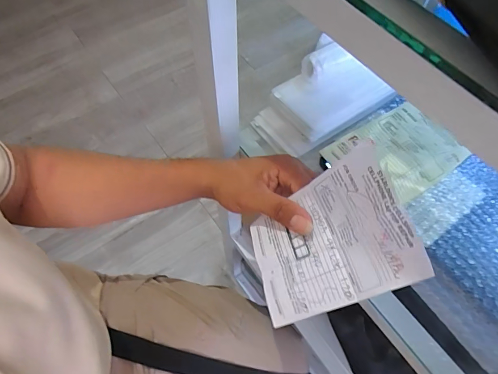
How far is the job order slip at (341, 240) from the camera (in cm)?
29.4
